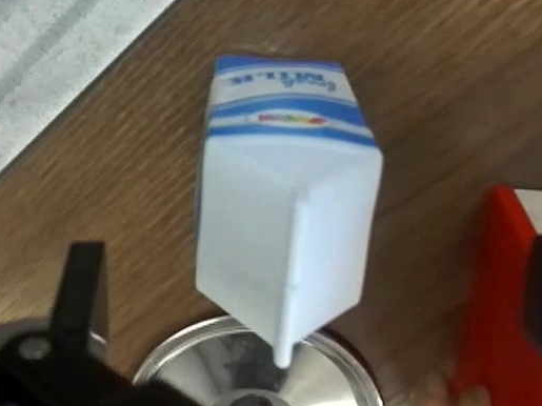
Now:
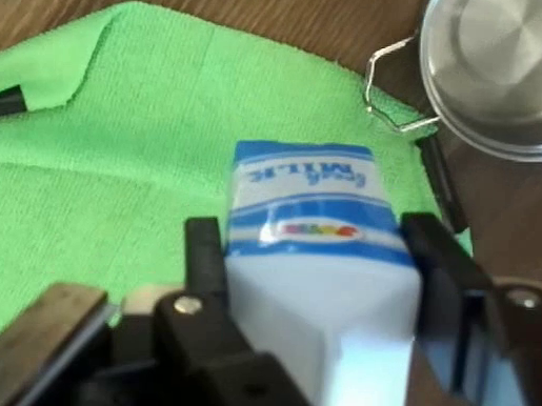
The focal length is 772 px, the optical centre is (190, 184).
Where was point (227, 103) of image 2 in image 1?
out of view
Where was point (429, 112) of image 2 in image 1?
out of view
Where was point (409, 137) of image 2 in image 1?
out of view
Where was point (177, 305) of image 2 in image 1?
on the gripper
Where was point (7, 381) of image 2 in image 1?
on the gripper
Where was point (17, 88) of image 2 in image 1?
out of view
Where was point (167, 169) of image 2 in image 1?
out of view
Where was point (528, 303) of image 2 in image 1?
on the gripper
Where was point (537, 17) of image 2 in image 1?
out of view
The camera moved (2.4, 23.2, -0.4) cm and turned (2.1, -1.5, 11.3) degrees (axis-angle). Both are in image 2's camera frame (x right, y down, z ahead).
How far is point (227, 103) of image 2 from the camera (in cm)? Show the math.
Same point in image 1: out of view, so can't triangulate
Estimated depth ~ 33.3 cm
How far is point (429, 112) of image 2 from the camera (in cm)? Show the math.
Same point in image 1: out of view, so can't triangulate
Estimated depth ~ 33.6 cm
